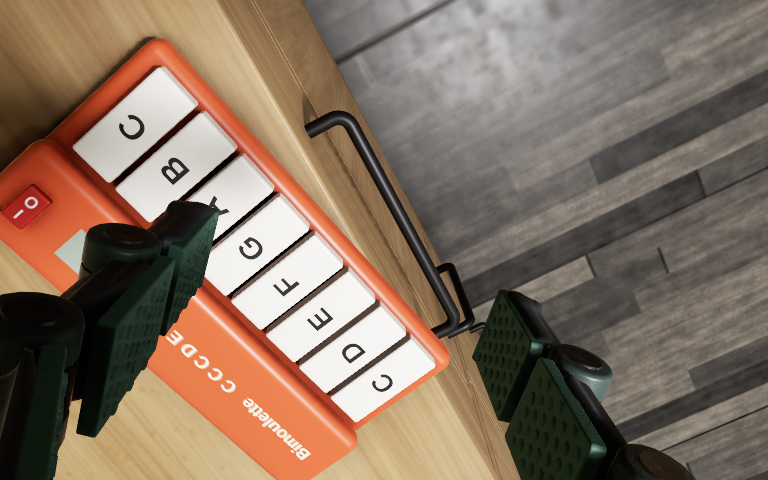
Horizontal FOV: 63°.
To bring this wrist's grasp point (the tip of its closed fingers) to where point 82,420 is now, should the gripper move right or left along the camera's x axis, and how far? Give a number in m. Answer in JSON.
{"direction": "left", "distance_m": 0.045}

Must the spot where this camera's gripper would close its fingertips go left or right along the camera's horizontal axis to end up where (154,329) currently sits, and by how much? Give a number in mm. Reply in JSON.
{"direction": "left", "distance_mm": 40}

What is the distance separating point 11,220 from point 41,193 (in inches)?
0.94

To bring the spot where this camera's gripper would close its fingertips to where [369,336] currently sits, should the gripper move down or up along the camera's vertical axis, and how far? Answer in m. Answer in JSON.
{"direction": "down", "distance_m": 0.047}

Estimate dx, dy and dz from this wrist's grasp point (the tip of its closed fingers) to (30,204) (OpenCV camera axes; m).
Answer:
(-0.203, -0.041, 0.205)

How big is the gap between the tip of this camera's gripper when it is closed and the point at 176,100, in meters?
0.252

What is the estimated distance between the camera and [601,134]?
1251 mm

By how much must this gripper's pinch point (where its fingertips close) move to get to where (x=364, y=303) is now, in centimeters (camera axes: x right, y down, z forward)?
(-0.4, 2.4, 25.6)

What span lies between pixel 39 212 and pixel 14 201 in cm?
1.5

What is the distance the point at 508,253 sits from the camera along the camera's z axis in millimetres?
1336

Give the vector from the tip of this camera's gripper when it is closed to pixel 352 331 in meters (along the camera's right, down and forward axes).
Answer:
(-0.013, 0.044, 0.263)

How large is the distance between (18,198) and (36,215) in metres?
0.014

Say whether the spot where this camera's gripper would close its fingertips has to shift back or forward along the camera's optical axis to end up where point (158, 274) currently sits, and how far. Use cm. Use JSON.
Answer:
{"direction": "back", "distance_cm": 4.0}

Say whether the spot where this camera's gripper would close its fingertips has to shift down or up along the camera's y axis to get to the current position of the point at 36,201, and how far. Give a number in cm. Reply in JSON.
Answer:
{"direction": "up", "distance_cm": 4.3}

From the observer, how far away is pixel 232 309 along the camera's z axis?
436mm

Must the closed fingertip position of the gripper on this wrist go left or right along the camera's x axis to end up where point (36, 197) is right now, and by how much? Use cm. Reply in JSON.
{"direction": "left", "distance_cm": 19.9}

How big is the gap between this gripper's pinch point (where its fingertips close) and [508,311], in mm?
44

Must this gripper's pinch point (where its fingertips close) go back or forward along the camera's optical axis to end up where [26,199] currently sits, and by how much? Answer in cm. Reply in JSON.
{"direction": "forward", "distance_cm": 20.4}

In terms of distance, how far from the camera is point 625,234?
1334 mm

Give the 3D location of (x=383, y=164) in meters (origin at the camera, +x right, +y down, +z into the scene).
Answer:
(-0.001, -0.133, 1.104)
